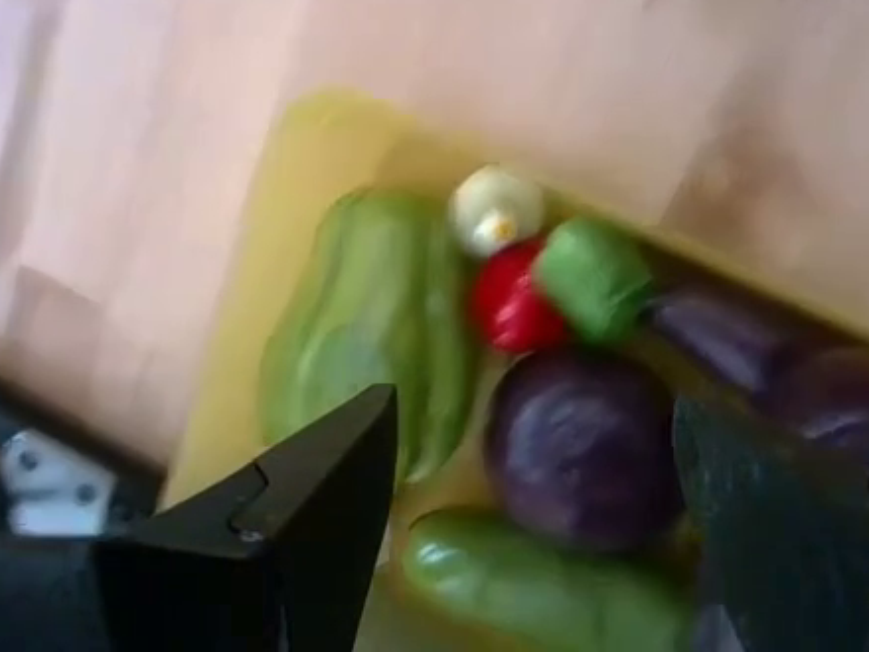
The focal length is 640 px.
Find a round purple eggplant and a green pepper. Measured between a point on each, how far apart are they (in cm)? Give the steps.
Round purple eggplant: pixel (581, 443), depth ≈ 17.8 cm
Green pepper: pixel (364, 326), depth ≈ 18.8 cm
Offset across the image ≈ 7.0 cm
Depth offset = 18.8 − 17.8 = 1.0 cm
Distance = √(offset across the image² + depth offset²) = √(7.0² + 1.0²) = 7.1 cm
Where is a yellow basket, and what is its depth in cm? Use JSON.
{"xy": [265, 238], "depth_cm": 24.6}
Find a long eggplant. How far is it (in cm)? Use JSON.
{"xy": [808, 396], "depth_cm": 14.5}
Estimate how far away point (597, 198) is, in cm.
21.4
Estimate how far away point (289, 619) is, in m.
0.06
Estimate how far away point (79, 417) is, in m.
0.29
